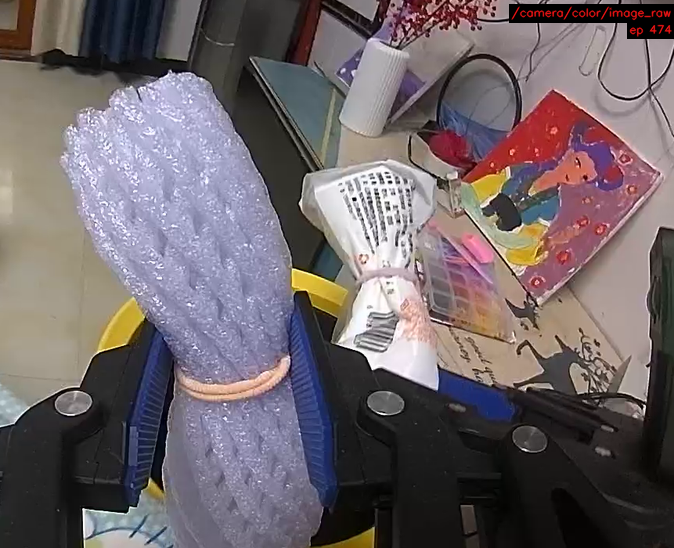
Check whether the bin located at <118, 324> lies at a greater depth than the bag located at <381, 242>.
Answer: yep
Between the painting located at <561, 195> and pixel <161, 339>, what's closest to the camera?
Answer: pixel <161, 339>
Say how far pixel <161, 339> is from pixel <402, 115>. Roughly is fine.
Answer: ~1100 mm
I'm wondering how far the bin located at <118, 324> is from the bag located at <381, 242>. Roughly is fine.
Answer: ~198 mm
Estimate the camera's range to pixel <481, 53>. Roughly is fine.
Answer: ~974 mm
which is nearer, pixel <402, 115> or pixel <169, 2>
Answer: pixel <402, 115>
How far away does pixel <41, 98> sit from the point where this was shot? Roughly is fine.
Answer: ~1435 mm
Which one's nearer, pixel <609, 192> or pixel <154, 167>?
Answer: pixel <154, 167>
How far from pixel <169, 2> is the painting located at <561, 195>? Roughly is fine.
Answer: ~1736 mm
